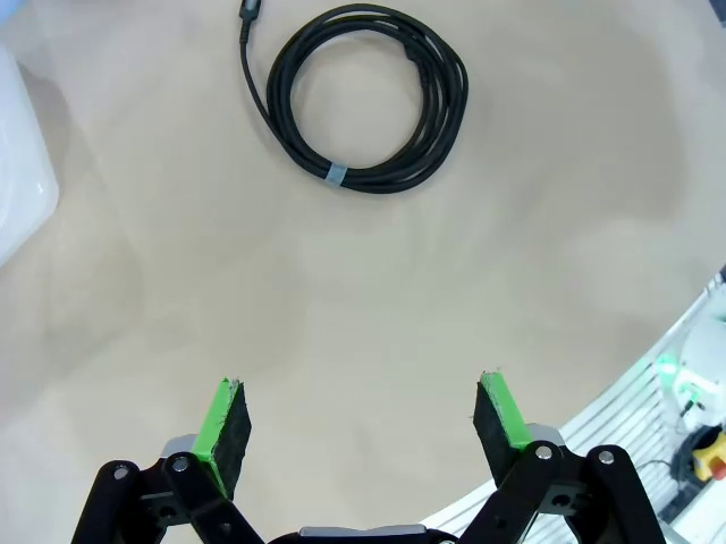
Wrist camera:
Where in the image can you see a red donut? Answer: red donut not found
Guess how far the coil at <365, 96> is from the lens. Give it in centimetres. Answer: about 27.9 centimeters
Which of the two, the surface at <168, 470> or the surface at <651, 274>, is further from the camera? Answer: the surface at <651, 274>
